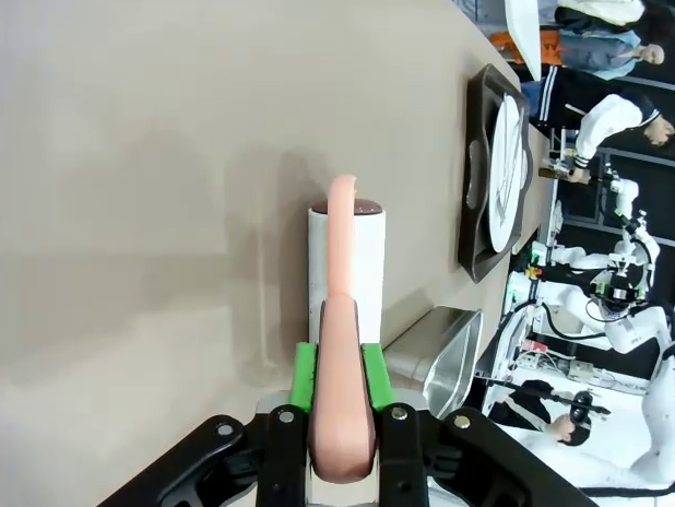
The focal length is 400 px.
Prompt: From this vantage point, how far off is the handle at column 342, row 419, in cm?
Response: around 10.5 cm

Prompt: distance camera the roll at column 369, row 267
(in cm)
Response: around 19.8 cm

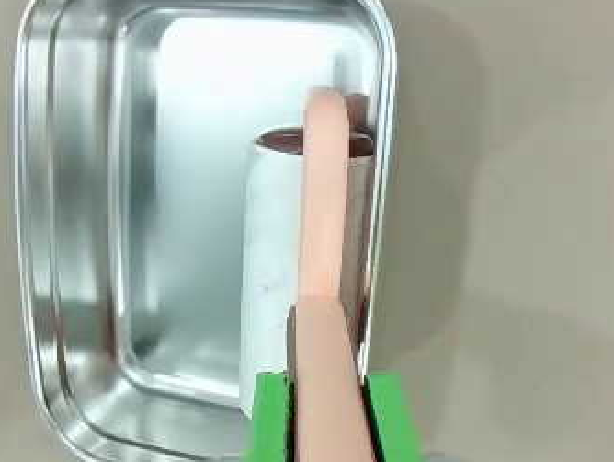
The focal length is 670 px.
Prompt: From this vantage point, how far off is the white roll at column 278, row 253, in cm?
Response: around 20.0 cm

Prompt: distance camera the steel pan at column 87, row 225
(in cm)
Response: around 26.0 cm

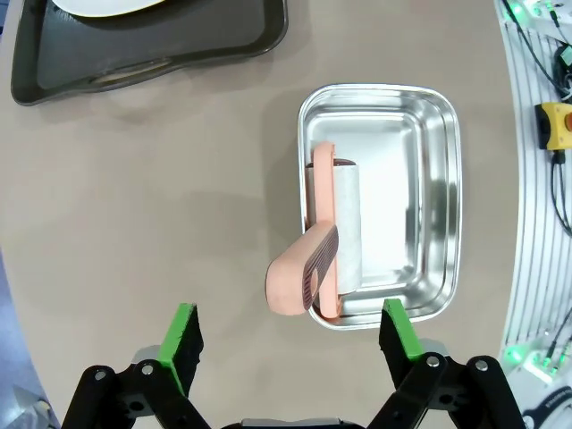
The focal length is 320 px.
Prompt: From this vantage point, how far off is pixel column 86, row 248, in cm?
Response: around 28.1 cm

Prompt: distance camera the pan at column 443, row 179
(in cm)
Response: around 24.8 cm

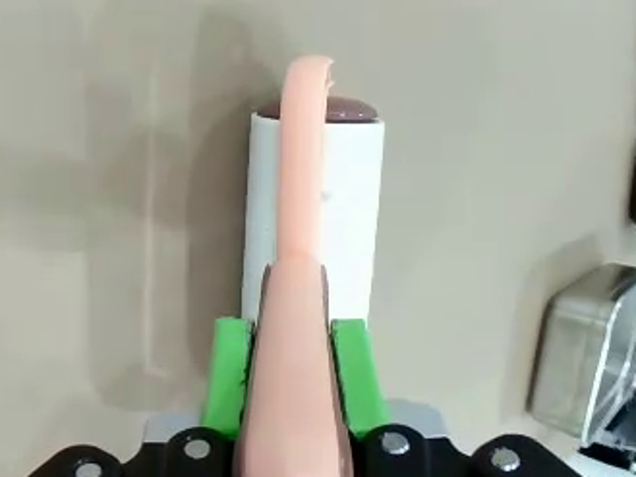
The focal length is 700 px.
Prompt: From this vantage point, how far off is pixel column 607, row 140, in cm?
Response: around 57.3 cm

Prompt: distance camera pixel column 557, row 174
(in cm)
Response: around 48.7 cm

